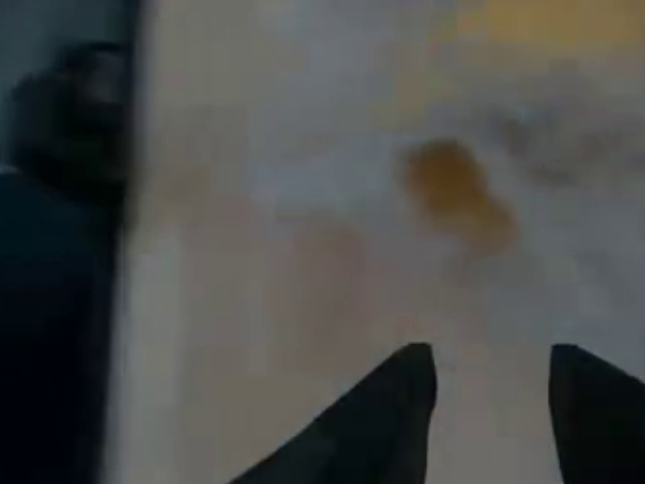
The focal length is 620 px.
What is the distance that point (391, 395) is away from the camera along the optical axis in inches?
3.14

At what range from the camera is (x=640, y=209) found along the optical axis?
204mm

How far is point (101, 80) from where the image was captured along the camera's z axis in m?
0.374

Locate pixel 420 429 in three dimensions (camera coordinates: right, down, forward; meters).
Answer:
(0.013, 0.025, 0.079)

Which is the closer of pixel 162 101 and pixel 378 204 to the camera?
pixel 378 204

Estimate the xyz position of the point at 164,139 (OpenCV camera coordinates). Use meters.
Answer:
(-0.082, -0.054, 0.345)

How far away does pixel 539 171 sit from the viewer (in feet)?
0.758

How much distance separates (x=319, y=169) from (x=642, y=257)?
0.147m

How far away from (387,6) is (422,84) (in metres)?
0.059

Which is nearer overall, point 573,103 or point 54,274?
point 573,103

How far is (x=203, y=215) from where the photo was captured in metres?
0.307

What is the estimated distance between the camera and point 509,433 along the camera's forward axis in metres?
0.191

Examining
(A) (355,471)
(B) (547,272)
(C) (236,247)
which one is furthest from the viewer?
(C) (236,247)

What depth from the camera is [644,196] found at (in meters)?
0.205

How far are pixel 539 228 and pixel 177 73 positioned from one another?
0.234 m

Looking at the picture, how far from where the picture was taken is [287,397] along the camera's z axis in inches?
9.45

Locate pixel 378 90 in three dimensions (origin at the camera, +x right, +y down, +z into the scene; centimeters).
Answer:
(2.7, -7.1, 29.2)

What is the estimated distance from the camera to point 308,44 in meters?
0.329

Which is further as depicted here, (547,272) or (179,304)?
(179,304)

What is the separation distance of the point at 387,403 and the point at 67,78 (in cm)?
31.4

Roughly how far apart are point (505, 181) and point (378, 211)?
2.17 inches

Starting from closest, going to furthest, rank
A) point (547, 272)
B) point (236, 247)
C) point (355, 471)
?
point (355, 471) → point (547, 272) → point (236, 247)

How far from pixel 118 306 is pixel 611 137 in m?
0.231
